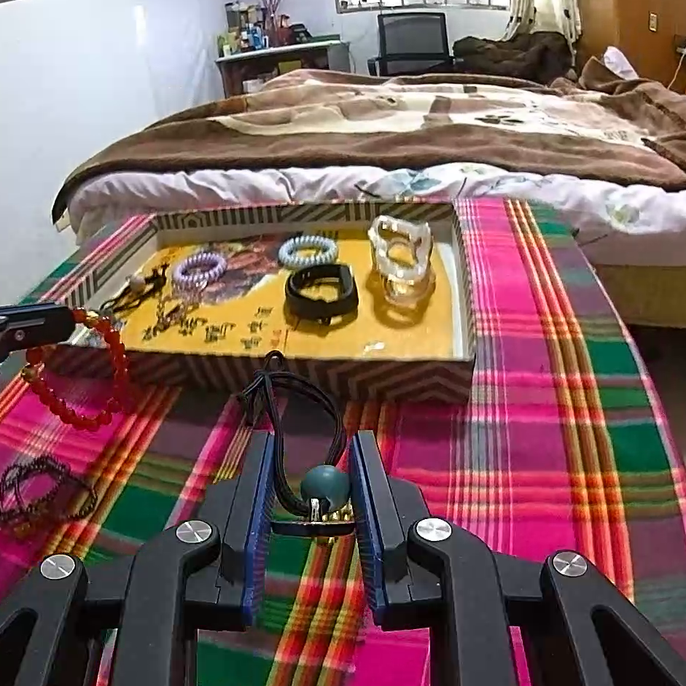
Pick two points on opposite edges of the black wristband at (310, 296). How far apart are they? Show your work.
Actual size: about 5.1 cm
Edges: (286, 301), (355, 287)
Size in pixels = sqrt((355 - 286)^2 + (301 - 287)^2) = 70 px
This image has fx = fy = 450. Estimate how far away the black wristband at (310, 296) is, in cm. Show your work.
Depth = focal length * actual size / size in pixels = 450 * 5.1 / 70 = 32.8 cm
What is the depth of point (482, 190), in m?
0.66
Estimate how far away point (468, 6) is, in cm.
212.9
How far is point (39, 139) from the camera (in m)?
1.37
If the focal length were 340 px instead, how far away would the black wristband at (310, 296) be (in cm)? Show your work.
Depth = focal length * actual size / size in pixels = 340 * 5.1 / 70 = 24.8 cm
